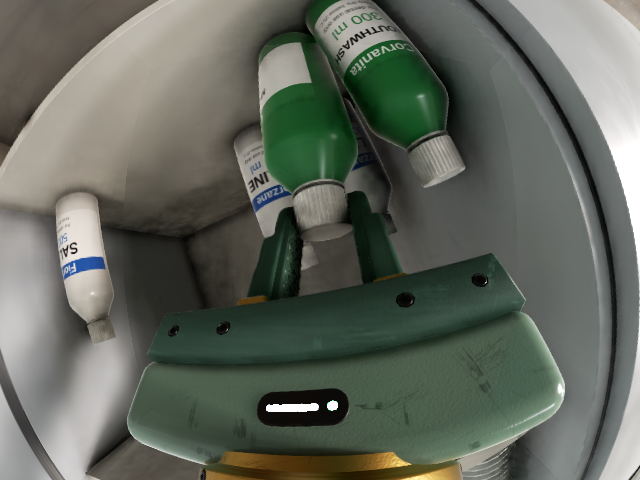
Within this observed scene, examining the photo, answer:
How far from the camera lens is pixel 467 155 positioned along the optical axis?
0.15 meters

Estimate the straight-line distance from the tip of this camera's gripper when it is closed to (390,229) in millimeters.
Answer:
159

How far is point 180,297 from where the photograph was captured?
500 millimetres

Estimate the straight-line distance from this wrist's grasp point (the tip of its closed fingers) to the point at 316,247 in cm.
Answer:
43.7

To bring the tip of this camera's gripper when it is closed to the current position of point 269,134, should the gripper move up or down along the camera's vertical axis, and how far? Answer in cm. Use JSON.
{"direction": "up", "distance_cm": 4.5}

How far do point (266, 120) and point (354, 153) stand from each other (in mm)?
58

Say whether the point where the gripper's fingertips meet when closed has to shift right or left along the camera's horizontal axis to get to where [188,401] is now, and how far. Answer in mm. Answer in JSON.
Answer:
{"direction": "left", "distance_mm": 35}

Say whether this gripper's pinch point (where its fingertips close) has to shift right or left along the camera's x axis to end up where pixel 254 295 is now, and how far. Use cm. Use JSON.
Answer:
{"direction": "left", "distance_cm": 2.8}

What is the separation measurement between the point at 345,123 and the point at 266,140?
0.05 meters

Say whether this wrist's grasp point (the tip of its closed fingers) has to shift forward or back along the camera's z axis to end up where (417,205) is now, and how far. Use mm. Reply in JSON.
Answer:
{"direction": "forward", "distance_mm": 119}

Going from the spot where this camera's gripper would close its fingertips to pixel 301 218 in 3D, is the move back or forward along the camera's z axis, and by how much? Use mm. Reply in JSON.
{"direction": "back", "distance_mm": 21}

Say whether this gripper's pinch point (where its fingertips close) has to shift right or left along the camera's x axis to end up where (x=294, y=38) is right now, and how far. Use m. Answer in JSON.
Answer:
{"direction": "left", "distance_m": 0.023}

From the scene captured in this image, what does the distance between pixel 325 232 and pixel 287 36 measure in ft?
0.53

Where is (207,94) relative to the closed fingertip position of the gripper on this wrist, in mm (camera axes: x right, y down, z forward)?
(-113, -126, 49)

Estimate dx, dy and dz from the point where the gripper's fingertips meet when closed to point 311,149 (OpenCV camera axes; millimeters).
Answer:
(-7, -32, -25)

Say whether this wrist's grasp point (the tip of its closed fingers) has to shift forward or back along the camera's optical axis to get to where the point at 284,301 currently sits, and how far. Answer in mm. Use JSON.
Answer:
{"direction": "back", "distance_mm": 83}

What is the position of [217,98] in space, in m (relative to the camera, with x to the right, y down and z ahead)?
(-0.104, -0.144, 0.213)

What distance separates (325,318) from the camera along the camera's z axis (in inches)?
2.37

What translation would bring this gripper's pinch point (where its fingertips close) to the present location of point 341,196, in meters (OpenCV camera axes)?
(0.009, -0.007, -0.019)

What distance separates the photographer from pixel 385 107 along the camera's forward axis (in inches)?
4.98
